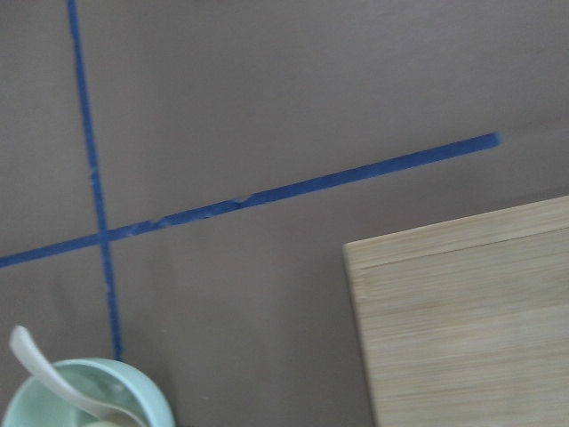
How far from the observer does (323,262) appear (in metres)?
0.31

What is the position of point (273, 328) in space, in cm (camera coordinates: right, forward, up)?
(-0.9, 31.8, -9.0)

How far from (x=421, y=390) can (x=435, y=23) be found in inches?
10.26

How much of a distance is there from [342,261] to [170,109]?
0.19m

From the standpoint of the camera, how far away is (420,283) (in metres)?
0.28

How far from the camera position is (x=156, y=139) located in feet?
1.16

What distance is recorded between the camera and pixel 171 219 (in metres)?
0.34

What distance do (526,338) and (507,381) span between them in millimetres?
30

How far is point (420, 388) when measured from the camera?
274mm

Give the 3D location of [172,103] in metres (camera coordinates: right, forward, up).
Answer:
(-0.097, 0.352, 0.093)

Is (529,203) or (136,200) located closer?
(529,203)

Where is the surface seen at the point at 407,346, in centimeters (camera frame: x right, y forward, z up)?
(8.3, 27.8, -9.1)

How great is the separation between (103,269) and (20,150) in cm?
14.6

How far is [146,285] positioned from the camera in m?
0.35

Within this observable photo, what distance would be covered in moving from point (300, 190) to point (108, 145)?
0.18 meters

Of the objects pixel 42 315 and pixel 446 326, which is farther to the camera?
pixel 42 315

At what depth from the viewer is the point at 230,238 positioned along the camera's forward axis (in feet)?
1.08

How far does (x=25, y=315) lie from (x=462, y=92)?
16.36 inches

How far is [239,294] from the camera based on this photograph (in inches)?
12.84

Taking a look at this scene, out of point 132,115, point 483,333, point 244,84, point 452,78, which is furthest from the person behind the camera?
point 132,115

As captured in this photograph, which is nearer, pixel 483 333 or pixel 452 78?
pixel 483 333

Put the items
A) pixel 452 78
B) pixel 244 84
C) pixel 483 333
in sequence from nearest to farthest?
pixel 483 333 → pixel 452 78 → pixel 244 84

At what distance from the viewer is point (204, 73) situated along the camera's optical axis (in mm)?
347
